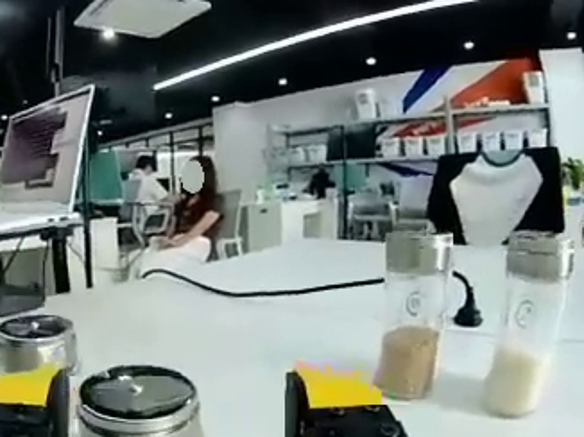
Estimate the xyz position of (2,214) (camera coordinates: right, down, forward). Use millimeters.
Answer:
(-533, -4, 556)

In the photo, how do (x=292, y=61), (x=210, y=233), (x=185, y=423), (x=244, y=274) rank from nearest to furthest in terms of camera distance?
1. (x=185, y=423)
2. (x=244, y=274)
3. (x=210, y=233)
4. (x=292, y=61)

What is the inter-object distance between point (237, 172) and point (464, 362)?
5.557 m

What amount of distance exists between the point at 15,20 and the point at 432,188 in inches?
47.32

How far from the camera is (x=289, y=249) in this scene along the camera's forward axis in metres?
0.958

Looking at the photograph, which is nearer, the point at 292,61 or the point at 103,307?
the point at 103,307

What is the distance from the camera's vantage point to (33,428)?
5.6 cm

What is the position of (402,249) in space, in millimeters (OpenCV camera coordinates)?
(79, 22, 261)

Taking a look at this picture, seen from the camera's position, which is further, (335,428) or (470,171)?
(470,171)

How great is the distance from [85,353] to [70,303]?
0.616ft

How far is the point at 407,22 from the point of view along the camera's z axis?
4.232 metres

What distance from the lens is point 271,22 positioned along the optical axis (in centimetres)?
405.5

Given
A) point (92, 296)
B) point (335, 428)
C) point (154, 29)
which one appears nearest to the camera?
point (335, 428)

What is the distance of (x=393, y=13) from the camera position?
3260 millimetres

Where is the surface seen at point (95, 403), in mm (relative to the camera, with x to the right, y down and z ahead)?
(-58, 61, 99)

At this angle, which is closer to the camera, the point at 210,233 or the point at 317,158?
the point at 210,233

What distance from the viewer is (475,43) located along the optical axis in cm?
428.1

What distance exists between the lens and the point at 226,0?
11.362ft

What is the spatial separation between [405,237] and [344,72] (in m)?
5.612

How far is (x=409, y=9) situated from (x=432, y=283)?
3732mm

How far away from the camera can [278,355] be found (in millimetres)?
343

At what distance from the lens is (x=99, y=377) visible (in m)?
0.117

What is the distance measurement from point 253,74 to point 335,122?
4.702 ft
